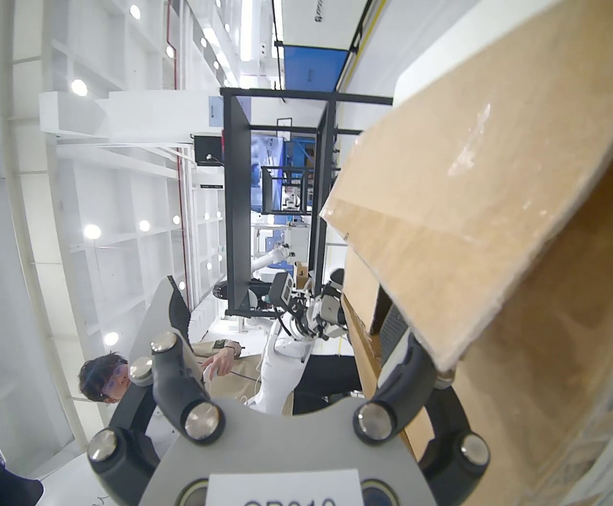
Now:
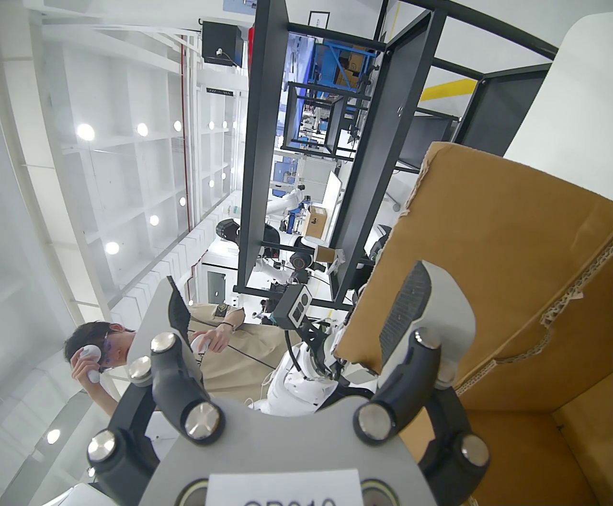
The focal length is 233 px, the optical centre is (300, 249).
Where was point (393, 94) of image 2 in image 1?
[321, 154]
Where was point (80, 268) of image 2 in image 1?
[78, 361]
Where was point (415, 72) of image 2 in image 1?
[326, 139]
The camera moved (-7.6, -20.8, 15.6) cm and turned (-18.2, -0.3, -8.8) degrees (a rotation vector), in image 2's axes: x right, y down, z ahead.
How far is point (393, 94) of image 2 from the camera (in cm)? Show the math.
Match in image 1: (321, 154)
Lens distortion: too large to triangulate
Estimated depth ≈ 55.8 cm
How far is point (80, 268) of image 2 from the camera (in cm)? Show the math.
Match in image 1: (78, 361)
Lens distortion: too large to triangulate
Estimated depth ≈ 300.8 cm
